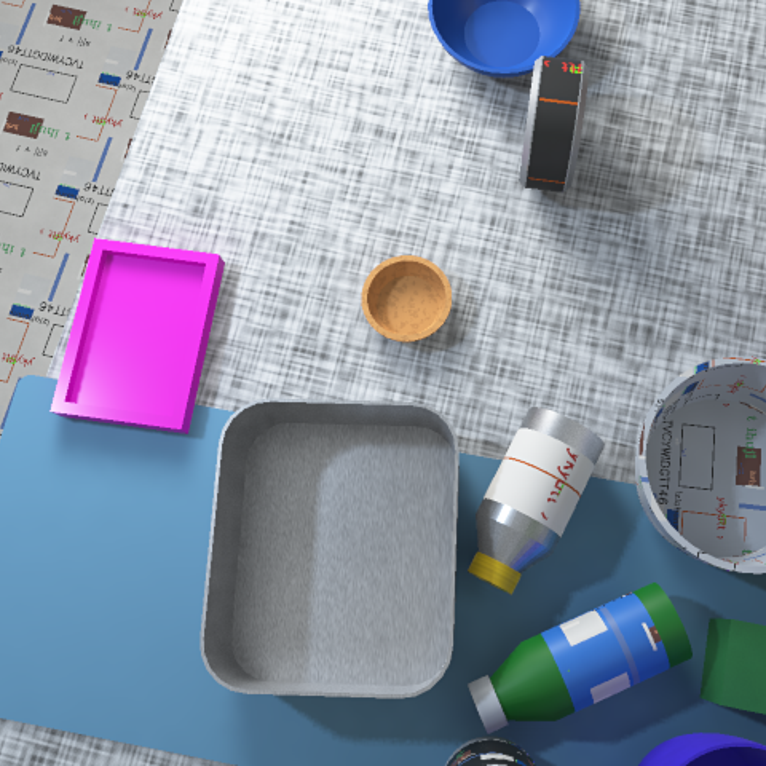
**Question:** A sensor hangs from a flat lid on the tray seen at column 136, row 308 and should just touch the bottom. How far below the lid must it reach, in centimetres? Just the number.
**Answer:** 0.8

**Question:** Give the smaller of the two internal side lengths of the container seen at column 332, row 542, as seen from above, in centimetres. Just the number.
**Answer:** 13.6

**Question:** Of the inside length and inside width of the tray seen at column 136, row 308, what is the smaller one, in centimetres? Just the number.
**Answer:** 7.1

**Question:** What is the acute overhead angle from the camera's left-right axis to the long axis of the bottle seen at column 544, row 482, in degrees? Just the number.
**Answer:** 62

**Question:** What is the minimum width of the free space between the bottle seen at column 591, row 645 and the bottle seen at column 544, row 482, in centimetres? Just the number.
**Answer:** 2.7

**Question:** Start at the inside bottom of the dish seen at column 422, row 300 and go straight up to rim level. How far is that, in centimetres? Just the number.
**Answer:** 1.5

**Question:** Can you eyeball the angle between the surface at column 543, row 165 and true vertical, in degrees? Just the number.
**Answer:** 23

